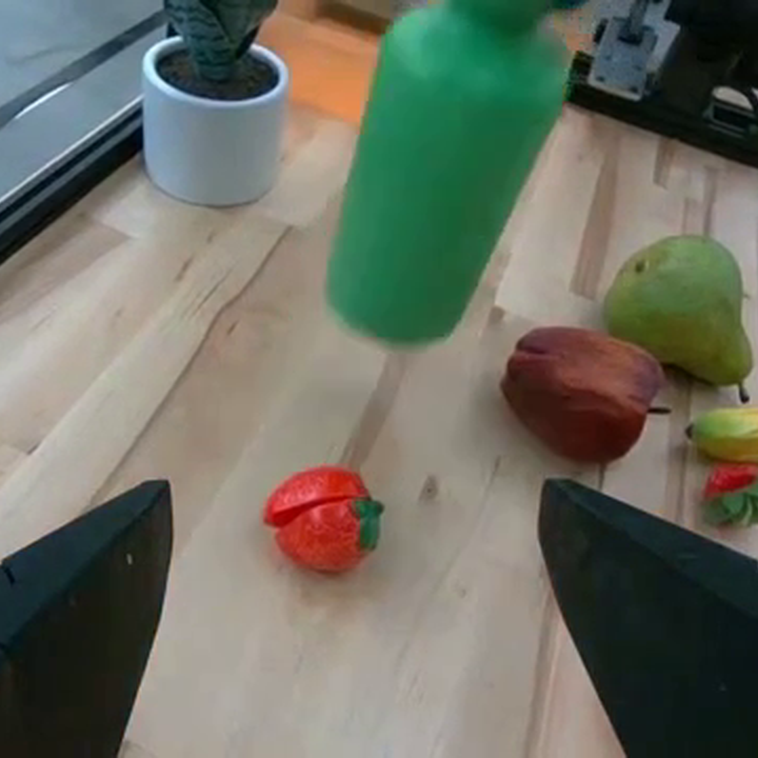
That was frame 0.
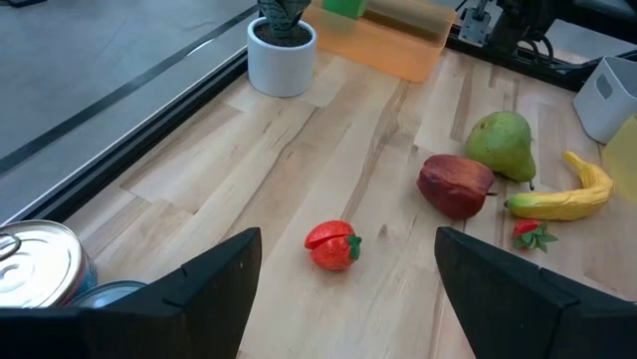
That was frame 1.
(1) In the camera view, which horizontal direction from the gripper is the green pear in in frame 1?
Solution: right
